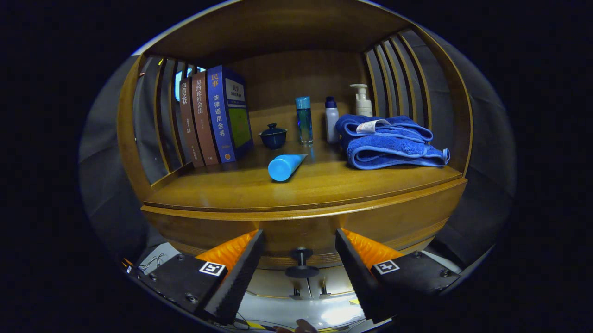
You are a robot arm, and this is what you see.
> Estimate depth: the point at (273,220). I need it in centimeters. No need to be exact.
13
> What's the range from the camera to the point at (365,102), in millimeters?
319
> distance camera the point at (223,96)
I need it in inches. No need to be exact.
10
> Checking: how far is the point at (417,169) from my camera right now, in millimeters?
175
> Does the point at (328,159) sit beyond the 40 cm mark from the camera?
no
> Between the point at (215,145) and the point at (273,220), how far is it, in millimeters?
268
